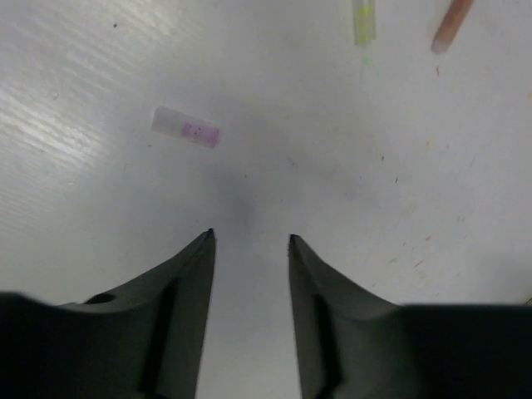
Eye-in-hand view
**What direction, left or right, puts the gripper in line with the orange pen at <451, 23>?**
right

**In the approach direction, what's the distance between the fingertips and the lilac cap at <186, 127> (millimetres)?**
81 millimetres

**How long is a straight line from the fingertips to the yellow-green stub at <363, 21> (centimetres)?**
16.6 centimetres

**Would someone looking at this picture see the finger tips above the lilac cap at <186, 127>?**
no

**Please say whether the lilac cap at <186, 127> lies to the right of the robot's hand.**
no

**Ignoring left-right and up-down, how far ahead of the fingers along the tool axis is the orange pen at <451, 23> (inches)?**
6.5 inches

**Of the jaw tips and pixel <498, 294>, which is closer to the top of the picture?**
the jaw tips

